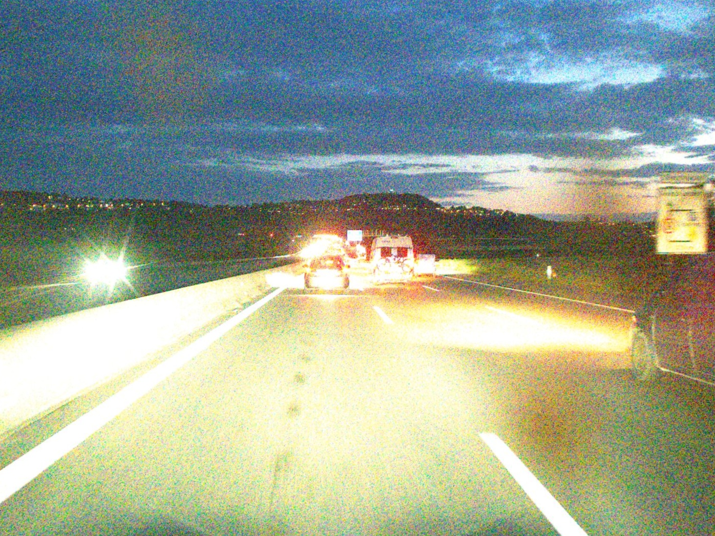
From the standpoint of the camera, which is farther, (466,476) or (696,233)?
(696,233)

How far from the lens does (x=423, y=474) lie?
5.87m

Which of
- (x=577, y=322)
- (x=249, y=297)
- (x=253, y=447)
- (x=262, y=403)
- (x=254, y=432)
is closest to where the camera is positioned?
(x=253, y=447)

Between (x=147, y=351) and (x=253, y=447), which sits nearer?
(x=253, y=447)

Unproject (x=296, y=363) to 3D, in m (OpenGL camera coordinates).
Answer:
(-0.85, -1.27, -11.54)

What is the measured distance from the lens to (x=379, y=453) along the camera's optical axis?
6377 mm

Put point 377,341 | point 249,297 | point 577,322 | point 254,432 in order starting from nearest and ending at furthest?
point 254,432
point 377,341
point 577,322
point 249,297

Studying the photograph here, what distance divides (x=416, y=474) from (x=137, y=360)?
6.77 m

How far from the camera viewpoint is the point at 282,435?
275 inches

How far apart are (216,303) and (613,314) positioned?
10348 millimetres

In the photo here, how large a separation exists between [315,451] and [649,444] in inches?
109

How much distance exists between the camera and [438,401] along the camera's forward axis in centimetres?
871

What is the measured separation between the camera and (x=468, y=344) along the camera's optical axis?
47.0 feet

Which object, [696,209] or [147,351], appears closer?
[147,351]

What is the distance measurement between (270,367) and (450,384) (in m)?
2.64

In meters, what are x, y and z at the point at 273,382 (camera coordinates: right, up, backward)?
(-1.01, -1.31, -9.92)

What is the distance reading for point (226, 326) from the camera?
17.2m

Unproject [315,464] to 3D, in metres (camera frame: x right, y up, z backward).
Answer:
(-0.31, -1.39, -6.16)

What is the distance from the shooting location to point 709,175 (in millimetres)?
35187

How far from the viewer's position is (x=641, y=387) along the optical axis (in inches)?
384

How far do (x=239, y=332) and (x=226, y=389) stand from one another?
675 centimetres

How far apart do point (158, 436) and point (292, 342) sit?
7526mm

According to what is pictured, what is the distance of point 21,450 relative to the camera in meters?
6.30
